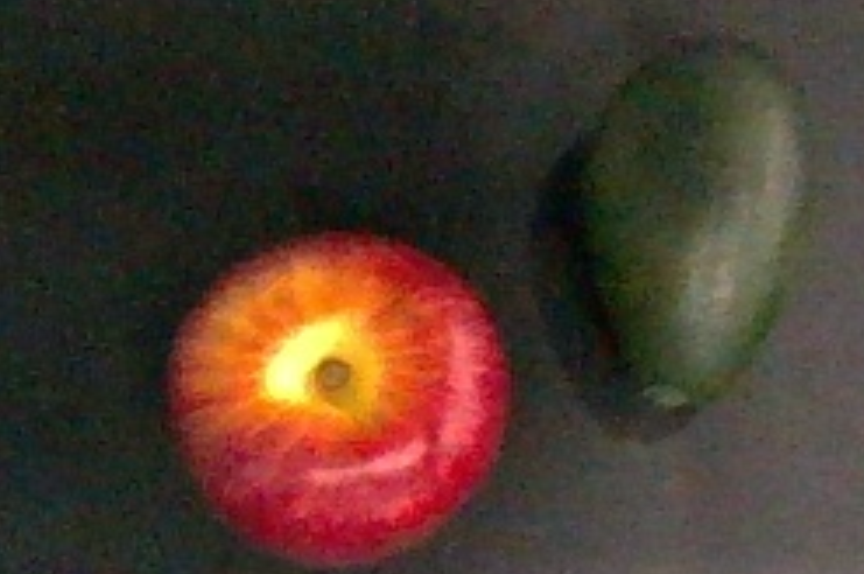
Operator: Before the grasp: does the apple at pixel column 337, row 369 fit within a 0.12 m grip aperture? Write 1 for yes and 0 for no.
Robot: 1
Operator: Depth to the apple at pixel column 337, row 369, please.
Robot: Seen from the camera, the apple at pixel column 337, row 369 lies at a depth of 0.29 m.
